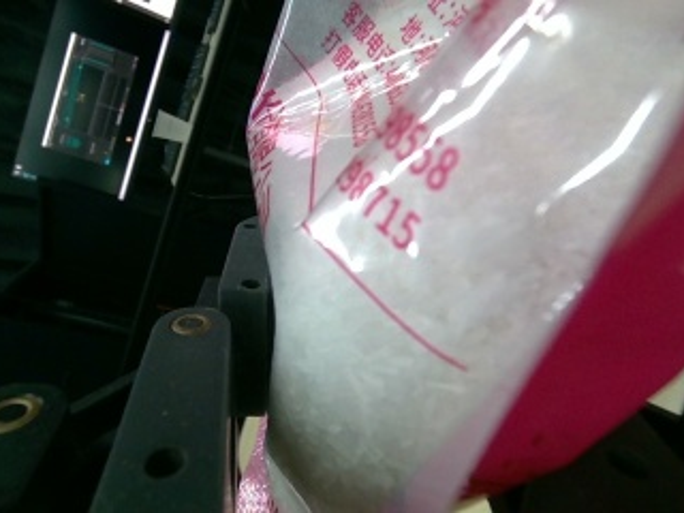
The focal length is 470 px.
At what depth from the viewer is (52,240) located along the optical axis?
150.2 centimetres

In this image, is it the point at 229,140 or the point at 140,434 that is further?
the point at 229,140

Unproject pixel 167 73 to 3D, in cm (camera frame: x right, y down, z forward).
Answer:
(-55.5, -58.2, 143.0)

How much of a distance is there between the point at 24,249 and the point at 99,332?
0.512 meters

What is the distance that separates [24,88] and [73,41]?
371mm

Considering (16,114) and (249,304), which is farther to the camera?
(16,114)

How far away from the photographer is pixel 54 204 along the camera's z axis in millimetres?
1461

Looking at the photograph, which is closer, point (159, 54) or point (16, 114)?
point (159, 54)

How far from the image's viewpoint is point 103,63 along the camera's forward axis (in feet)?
4.397

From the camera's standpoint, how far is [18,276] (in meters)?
1.487

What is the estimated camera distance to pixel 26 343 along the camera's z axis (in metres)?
1.325

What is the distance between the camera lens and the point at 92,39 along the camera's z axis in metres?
1.322

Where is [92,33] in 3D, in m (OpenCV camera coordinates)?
(-0.744, -0.668, 1.319)

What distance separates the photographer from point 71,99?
1.328 m

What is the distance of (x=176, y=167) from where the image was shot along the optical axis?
1298 millimetres

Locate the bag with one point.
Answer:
(492, 266)

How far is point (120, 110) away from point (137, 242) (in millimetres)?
452

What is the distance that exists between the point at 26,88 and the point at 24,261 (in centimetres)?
61.4
